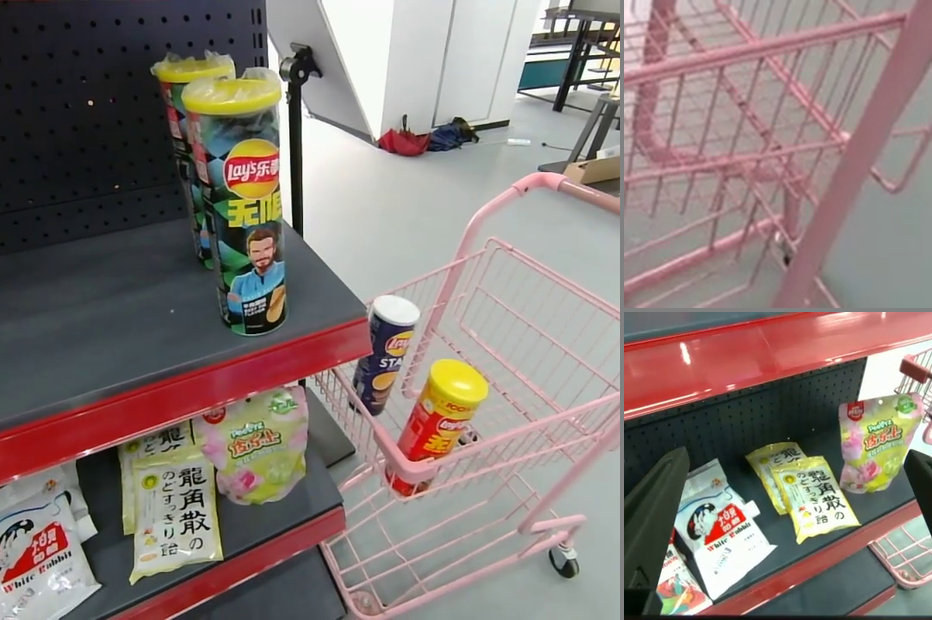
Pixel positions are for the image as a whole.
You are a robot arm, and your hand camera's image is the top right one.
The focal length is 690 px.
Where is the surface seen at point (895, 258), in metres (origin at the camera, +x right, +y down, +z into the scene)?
(0.217, 0.205, 1.363)

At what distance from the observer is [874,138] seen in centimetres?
54.5

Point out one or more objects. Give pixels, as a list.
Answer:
- pink cart [910,119]

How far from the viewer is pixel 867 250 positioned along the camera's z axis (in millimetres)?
1368

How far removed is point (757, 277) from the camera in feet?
4.105

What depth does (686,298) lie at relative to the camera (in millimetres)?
1206

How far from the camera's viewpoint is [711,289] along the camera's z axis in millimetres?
1229

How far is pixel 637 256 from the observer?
125.3cm

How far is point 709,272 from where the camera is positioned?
4.082 feet

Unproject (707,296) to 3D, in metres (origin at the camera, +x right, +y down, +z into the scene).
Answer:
(-0.128, 0.256, 1.217)

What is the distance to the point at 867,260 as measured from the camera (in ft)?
4.427
